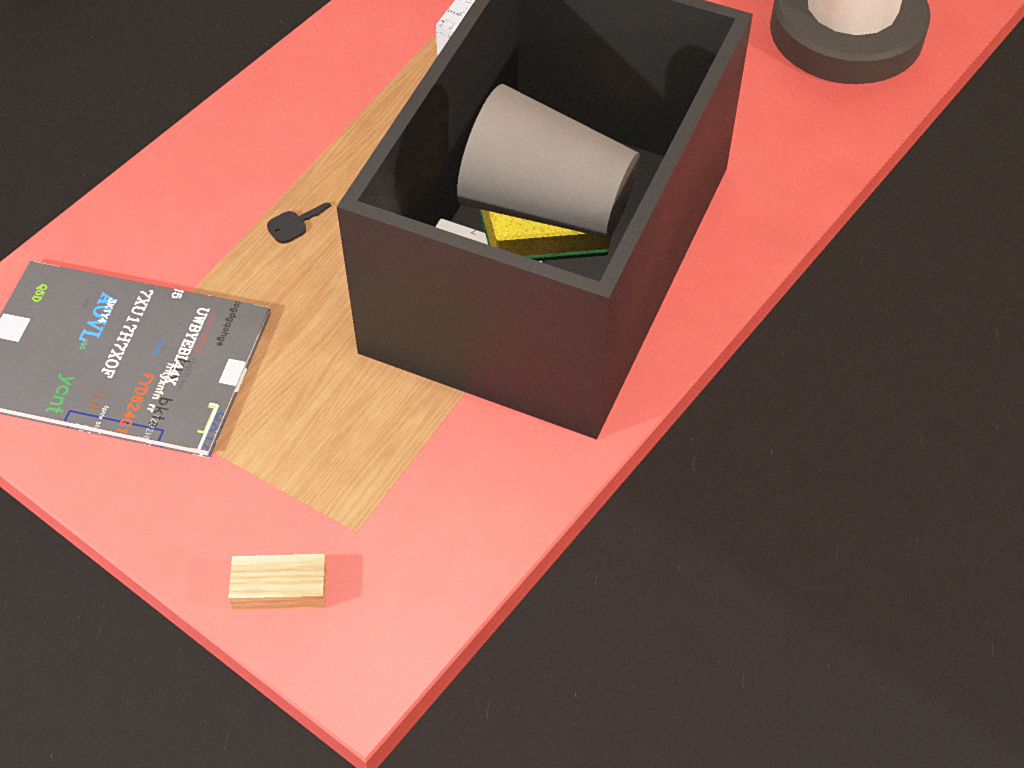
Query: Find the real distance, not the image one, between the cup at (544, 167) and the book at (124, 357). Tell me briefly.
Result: They're about 36.4 centimeters apart.
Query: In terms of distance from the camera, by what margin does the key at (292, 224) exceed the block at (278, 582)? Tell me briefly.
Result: Estimated 20.6 centimeters.
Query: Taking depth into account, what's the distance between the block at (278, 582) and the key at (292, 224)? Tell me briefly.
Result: Close to 33.9 centimeters.
